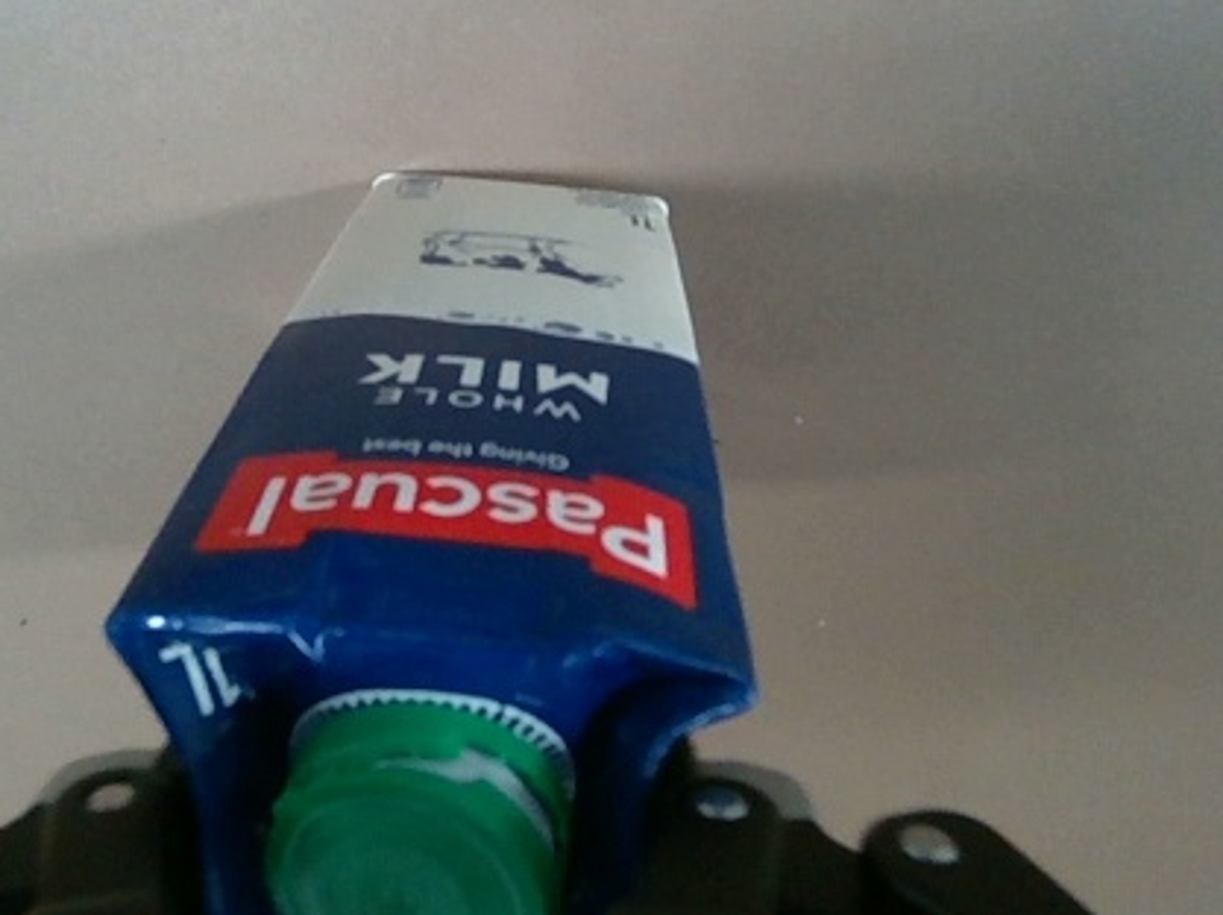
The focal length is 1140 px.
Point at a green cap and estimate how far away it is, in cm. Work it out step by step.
Location: (420, 816)
Edges: (268, 847), (564, 847)
Size in the image = 564 - 268 = 296 px
True size: about 3.0 cm
Depth = focal length * true size / size in the image = 1140 * 3.0 / 296 = 11.6 cm
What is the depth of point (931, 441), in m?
0.311
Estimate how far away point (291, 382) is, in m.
0.164
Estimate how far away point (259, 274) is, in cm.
29.8
